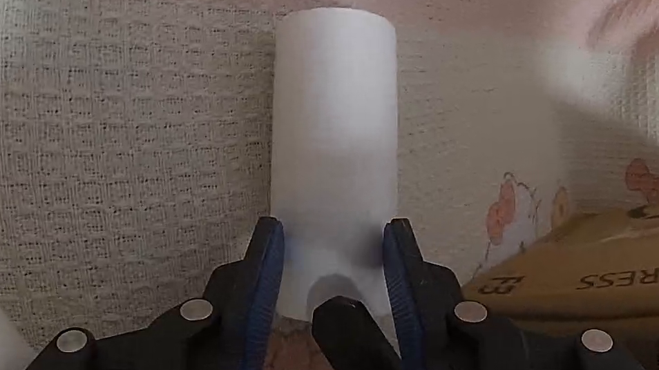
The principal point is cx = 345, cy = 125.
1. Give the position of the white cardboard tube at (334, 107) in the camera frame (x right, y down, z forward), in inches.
(-0.1, -0.2, 4.9)
